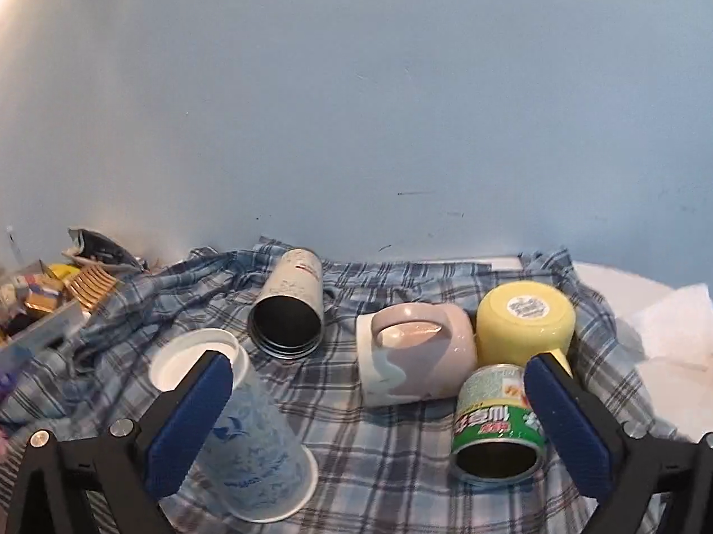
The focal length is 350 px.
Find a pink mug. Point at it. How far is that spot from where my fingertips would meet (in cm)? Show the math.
Where the fingertips would meet: pixel (379, 349), depth ≈ 12.9 cm
Pink mug: pixel (416, 349), depth ≈ 25.1 cm
Forward = object depth − fingertip depth = 25.1 − 12.9 = 12.2 cm
Right of the fingertips ≈ 2.9 cm
Down from the fingertips ≈ 3.4 cm
Distance = √(forward² + right² + down²) = √(12.2² + 2.9² + 3.4²) = 13.0 cm
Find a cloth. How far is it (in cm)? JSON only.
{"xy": [388, 532], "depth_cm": 17.5}
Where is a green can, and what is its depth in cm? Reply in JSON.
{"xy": [497, 440], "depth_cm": 17.4}
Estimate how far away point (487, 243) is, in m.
0.514
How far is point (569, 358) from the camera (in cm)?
26.5
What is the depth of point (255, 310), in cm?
34.2
